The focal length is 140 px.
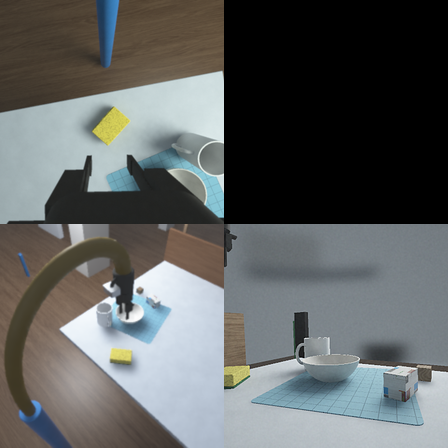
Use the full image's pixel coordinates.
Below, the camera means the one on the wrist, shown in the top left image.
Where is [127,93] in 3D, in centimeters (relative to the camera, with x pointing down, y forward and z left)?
(-6.0, 46.2, -5.0)

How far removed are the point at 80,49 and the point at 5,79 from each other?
0.795 metres

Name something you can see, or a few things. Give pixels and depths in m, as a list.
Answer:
- mug (209,157): 0.444 m
- sponge (110,125): 0.426 m

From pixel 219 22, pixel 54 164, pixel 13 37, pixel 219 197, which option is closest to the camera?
pixel 54 164

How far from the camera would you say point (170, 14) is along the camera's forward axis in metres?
1.319

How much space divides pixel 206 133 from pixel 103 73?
1.005 m

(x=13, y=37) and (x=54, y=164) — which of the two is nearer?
(x=54, y=164)

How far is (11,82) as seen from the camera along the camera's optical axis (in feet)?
4.103

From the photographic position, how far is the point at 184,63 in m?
1.342

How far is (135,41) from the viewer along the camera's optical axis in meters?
1.308

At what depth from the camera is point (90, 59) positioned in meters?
1.289

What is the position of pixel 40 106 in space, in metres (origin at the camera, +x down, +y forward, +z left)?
(-0.018, 0.446, 0.247)

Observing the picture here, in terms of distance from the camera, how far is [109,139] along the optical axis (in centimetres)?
42.8

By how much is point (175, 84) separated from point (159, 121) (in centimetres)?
12.9

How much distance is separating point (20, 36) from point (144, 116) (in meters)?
1.462

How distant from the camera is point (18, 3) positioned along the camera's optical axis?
4.031ft

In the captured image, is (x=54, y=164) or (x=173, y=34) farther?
(x=173, y=34)

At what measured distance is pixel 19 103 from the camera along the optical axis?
49.72 inches
